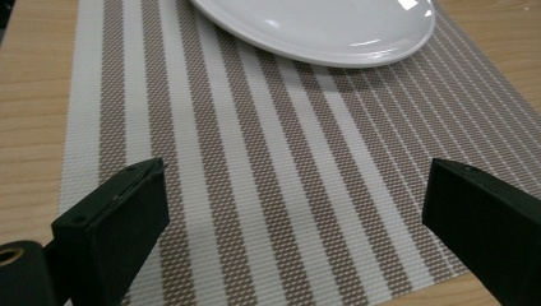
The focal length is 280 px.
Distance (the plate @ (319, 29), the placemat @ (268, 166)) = 12 cm
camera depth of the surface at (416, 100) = 19 cm
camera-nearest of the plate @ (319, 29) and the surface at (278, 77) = The surface at (278, 77)
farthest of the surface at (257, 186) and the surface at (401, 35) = The surface at (401, 35)
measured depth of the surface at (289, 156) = 14 cm
